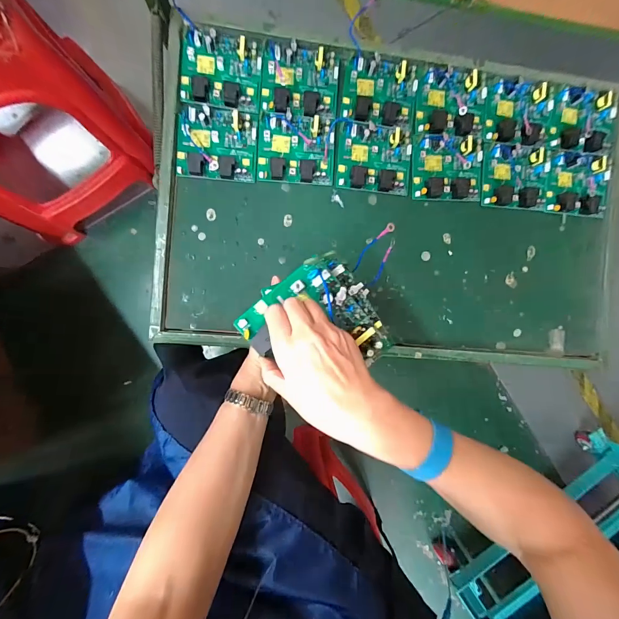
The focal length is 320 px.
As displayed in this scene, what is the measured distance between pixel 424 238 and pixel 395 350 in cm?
21.1

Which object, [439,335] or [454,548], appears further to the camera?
[454,548]

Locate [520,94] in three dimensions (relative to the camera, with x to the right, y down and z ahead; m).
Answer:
(0.386, -0.394, 0.588)

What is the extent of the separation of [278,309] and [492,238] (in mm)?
508

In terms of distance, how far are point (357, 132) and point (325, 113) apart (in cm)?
6.6

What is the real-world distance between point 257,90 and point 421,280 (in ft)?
1.451

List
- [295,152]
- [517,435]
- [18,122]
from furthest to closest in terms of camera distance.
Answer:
[517,435] > [18,122] > [295,152]

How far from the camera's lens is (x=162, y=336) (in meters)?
0.534

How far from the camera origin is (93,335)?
866 mm

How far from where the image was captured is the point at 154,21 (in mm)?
530

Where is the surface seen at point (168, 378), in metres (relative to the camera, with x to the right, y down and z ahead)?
(-0.173, 0.085, 0.392)

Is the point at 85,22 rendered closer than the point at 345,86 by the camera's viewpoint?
No

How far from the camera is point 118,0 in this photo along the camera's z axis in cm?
110.3

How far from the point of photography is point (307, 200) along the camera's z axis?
1.853 ft

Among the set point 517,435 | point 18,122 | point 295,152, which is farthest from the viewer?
point 517,435

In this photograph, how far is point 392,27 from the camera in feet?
3.042

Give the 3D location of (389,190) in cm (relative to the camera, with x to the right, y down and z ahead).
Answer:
(14.1, -21.1, 56.6)

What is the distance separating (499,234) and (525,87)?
268mm

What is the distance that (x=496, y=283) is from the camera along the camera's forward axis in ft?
2.005

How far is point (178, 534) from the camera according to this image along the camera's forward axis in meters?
0.267

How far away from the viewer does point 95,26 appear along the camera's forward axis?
3.553ft

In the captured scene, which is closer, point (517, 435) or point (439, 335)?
point (439, 335)

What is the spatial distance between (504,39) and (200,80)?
2.615 feet
